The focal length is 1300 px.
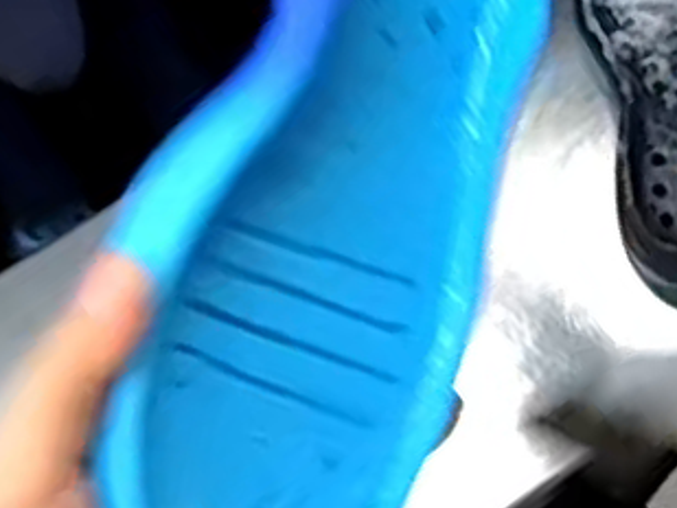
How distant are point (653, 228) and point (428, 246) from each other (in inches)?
10.63

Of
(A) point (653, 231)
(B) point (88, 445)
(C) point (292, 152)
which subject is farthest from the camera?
(A) point (653, 231)

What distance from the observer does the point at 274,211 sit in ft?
1.059

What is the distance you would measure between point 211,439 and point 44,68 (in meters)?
0.493

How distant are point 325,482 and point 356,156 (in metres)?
0.082

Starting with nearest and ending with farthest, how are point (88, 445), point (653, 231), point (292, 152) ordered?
1. point (88, 445)
2. point (292, 152)
3. point (653, 231)

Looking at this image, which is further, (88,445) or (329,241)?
(329,241)

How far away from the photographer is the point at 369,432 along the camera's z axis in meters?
0.327

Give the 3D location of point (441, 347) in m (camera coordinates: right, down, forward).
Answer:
(0.027, 0.024, 0.341)

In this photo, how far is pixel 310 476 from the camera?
0.315 meters

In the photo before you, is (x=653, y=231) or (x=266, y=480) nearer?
(x=266, y=480)

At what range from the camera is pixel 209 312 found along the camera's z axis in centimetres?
30.8

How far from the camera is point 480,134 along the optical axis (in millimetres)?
354

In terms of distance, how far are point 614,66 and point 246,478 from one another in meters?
0.376

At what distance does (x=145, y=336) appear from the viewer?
0.953 ft

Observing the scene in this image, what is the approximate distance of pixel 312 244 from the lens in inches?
12.92

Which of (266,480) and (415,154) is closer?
(266,480)

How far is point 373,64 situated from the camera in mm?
340

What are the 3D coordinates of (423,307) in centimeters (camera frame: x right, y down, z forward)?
(2.3, 1.4, 34.3)

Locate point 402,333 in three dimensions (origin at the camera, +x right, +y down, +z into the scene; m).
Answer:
(0.017, 0.021, 0.339)

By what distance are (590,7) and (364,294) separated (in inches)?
13.73

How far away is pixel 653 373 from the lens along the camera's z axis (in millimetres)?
299

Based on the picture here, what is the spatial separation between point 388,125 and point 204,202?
6.0cm
